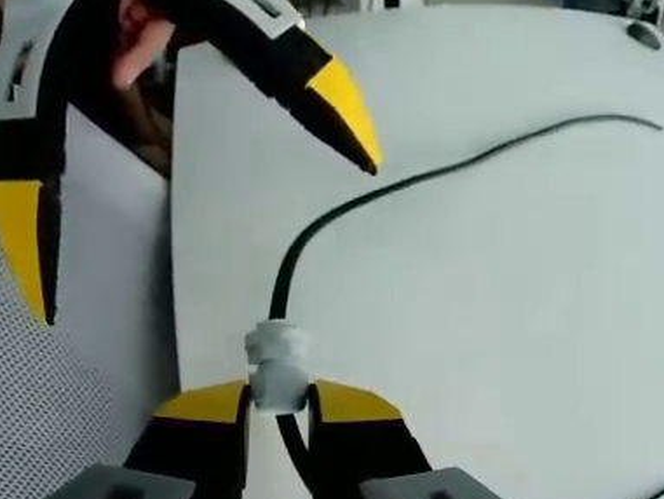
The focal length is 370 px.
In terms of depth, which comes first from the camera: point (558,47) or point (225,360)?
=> point (225,360)
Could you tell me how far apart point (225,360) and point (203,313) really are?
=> ~0.039m
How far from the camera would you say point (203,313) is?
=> ~0.244m
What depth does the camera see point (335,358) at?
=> ~0.229m
